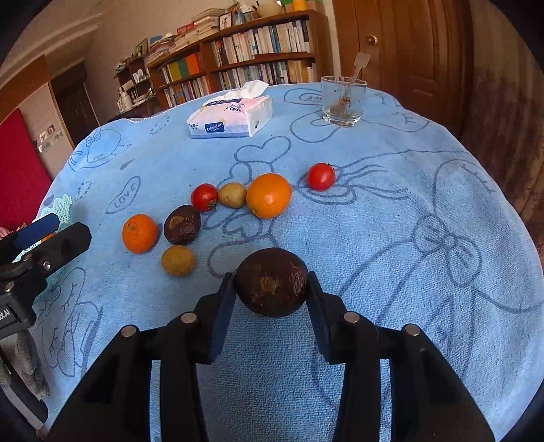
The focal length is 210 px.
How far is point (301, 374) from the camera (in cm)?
10.1
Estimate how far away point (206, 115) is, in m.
0.30
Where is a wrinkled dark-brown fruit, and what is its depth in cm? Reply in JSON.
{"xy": [271, 278], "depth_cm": 10.4}
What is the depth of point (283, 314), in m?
0.10
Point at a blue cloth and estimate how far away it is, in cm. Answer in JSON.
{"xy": [414, 235], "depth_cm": 14.7}
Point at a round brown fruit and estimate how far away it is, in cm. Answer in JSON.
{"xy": [233, 192], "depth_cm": 19.1}
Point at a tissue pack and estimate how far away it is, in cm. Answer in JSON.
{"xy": [237, 117], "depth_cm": 27.8}
